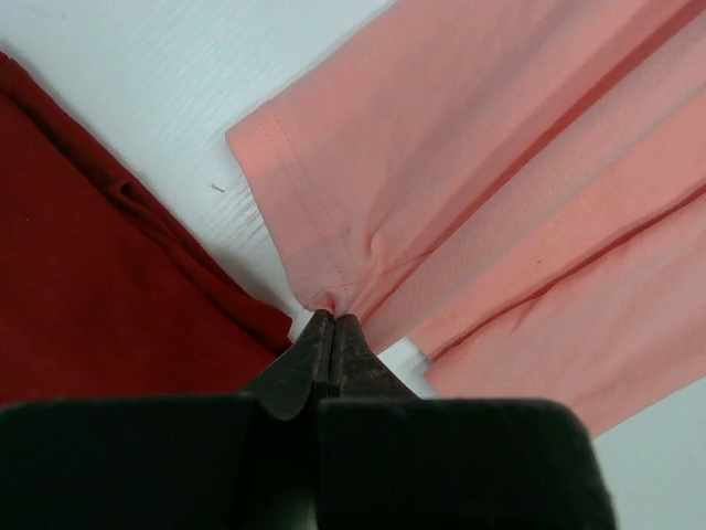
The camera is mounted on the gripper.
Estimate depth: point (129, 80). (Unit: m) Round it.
0.19m.
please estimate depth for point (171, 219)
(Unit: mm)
204mm.
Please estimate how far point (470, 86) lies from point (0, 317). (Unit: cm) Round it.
23cm.
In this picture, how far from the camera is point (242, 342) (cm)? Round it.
20cm.
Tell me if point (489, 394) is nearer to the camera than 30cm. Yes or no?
Yes.
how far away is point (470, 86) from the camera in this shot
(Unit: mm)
181mm.
